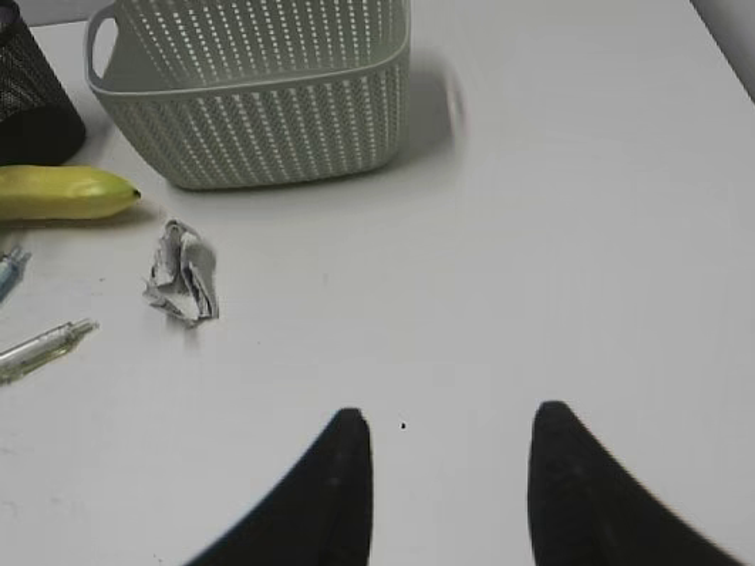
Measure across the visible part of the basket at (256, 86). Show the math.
Physical size: about 19.1 cm
Edge pixels: (95, 95), (410, 95)
Size in the image = 410 - 95 = 315 px
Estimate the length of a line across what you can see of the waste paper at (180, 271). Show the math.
Physical size: about 4.1 cm
Edge pixels: (151, 264), (214, 281)
Size in the image = sqrt((214 - 151)^2 + (281 - 264)^2) = 65 px
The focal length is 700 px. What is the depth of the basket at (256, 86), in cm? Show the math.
Depth = focal length * physical size / size in the image = 700 * 19.1 / 315 = 42.4 cm
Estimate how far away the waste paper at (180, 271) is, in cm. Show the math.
Depth = focal length * physical size / size in the image = 700 * 4.1 / 65 = 44.2 cm
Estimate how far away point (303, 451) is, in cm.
36.6
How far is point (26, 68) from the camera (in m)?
0.481
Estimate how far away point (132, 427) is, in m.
0.382
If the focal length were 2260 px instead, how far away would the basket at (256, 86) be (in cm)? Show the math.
Depth = focal length * physical size / size in the image = 2260 * 19.1 / 315 = 137.0 cm
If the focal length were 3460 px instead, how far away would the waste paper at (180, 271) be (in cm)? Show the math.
Depth = focal length * physical size / size in the image = 3460 * 4.1 / 65 = 218.2 cm
